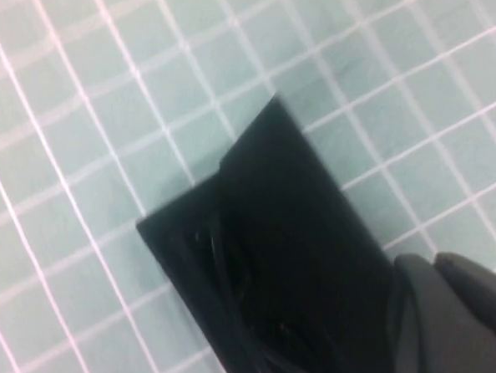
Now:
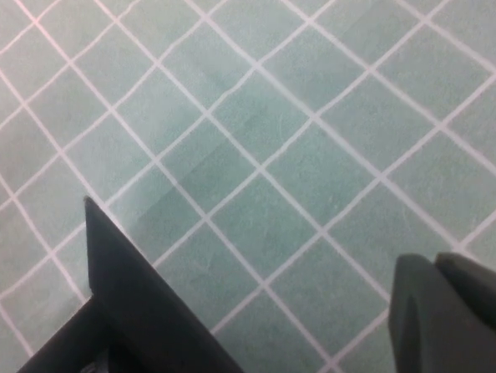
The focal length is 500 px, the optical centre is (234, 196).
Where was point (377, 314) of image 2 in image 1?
[408, 230]
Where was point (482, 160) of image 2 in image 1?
out of view
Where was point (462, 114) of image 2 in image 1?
[495, 109]
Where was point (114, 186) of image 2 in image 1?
[225, 93]
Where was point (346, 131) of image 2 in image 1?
[414, 99]
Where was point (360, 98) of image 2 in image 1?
[428, 77]
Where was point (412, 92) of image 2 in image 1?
[465, 84]
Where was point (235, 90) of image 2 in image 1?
[336, 44]
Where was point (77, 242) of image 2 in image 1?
[189, 129]
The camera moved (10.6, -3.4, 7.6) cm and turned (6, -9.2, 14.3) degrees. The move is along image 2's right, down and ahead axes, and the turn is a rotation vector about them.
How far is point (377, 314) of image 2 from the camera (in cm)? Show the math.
In image 1: (408, 230)
Lens distortion: small
Without the rotation = (408, 230) rotated by (-6, 9.2, -14.3) degrees = (516, 229)
Disparity in x = 516 - 377 = 139 px
Pixels from centre = 516 - 234 = 282 px
Depth = (focal length * move right - pixels from centre * move ahead) / disparity = (500 * 10.6 - 282 * 7.6) / 139 = (5300 - 2143.2) / 139 = 3156.8 / 139 = 22.7 cm
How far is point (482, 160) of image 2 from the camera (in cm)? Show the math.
In image 1: out of view, so can't triangulate
Depth by eye ≈ 23.9 cm
